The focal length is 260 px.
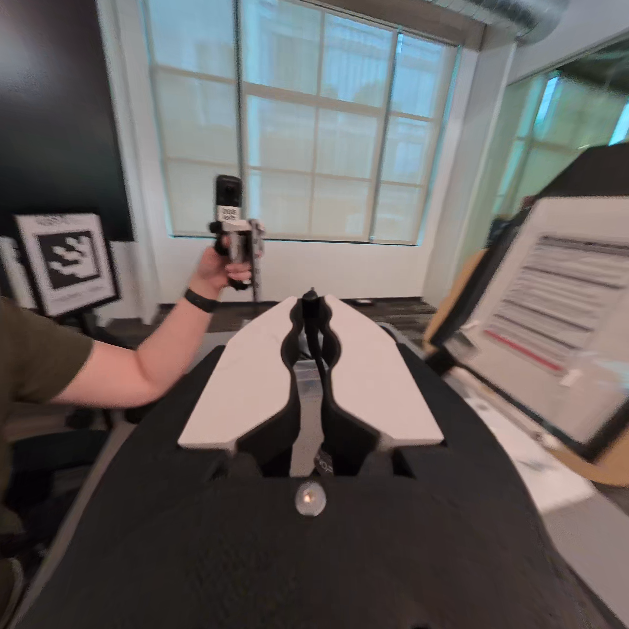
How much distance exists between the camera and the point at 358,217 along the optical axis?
3.19 meters

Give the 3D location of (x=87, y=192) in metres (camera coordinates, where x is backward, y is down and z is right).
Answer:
(-1.177, -0.546, -1.010)

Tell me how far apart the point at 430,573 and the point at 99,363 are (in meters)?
0.56

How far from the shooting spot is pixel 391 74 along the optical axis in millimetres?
2728

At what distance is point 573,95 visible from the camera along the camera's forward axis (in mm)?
3332

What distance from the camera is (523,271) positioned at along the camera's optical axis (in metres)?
0.42

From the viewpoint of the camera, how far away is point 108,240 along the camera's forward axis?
0.85m

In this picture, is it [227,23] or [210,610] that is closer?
[210,610]

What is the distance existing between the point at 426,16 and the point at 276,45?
4.880ft

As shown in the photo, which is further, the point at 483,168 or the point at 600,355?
the point at 483,168

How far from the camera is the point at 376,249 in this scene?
3323 millimetres

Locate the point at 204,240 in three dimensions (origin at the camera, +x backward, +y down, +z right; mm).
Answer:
(-2740, -767, -1138)

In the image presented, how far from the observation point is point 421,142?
3072 mm

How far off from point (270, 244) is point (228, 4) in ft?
6.43

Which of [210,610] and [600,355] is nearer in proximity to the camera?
[210,610]

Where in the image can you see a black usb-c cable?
(318, 354)

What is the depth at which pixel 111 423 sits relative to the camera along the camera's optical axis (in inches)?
37.46

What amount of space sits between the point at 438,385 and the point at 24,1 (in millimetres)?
1773
